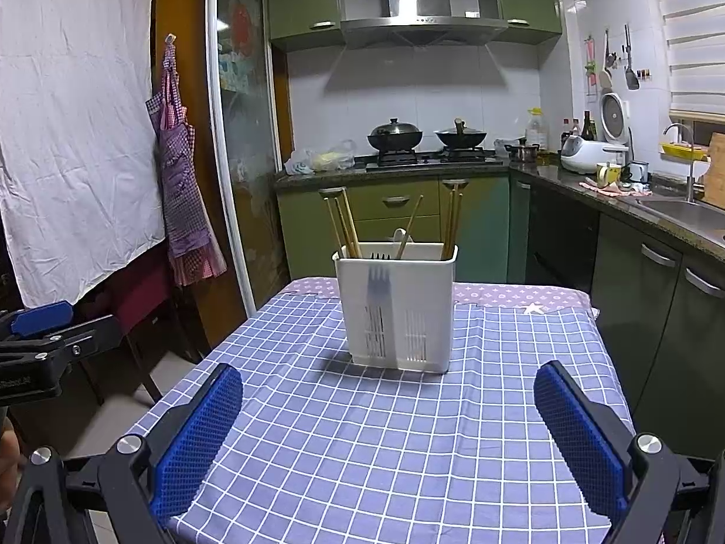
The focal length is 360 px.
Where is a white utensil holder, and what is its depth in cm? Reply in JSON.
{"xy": [398, 306], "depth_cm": 42.9}
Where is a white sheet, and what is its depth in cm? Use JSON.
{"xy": [98, 205], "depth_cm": 89.7}
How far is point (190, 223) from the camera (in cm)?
128.3
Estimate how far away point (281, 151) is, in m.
2.061
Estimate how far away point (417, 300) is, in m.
0.418
